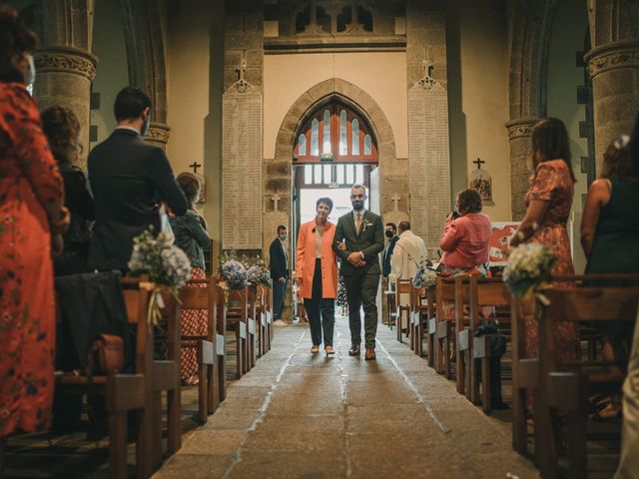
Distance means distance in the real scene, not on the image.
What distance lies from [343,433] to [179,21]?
11354mm

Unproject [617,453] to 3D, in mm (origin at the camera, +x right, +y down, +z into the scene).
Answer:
(1339, 962, 3195)

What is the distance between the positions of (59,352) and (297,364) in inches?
143

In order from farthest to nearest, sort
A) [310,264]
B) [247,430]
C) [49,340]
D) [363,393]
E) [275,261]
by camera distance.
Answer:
1. [275,261]
2. [310,264]
3. [363,393]
4. [247,430]
5. [49,340]

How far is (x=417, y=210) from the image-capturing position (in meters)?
12.7

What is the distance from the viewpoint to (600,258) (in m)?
3.59

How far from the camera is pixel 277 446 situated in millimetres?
3330

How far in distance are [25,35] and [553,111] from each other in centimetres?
1192

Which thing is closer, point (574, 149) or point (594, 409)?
point (594, 409)

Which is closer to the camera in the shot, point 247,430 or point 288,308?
point 247,430

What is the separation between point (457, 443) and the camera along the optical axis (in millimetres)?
3377

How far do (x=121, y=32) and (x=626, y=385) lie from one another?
1234cm

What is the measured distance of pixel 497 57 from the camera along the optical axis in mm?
13273

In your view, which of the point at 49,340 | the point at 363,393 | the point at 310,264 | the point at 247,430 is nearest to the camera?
the point at 49,340

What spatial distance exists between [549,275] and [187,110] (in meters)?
11.2

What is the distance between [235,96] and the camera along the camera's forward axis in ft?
42.3

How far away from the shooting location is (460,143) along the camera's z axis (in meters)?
13.1

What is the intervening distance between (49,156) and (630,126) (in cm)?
675

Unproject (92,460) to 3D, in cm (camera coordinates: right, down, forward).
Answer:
(-100, 97, 312)

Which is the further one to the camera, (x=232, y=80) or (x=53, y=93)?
(x=232, y=80)

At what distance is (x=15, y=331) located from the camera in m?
2.38

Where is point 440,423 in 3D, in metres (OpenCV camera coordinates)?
(0.65, 0.99, 3.83)

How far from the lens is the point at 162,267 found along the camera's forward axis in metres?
2.92
